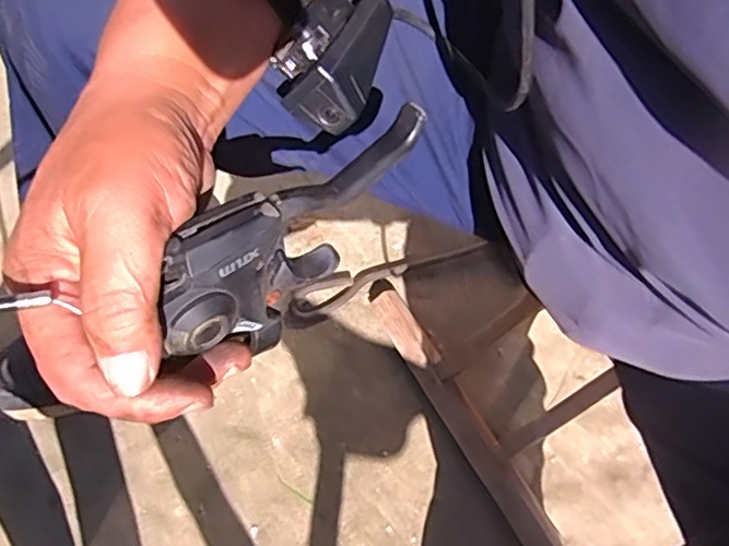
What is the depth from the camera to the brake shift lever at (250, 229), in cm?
25.9
